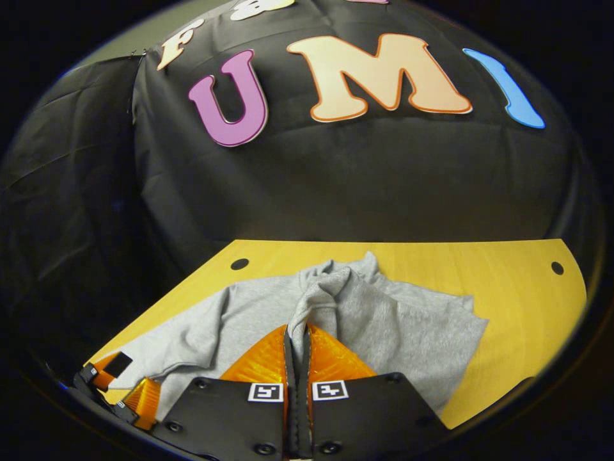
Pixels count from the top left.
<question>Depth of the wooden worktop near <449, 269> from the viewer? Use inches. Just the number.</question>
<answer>14</answer>
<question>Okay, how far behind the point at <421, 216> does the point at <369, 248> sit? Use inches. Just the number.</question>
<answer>3</answer>
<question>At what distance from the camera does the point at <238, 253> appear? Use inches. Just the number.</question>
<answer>25</answer>
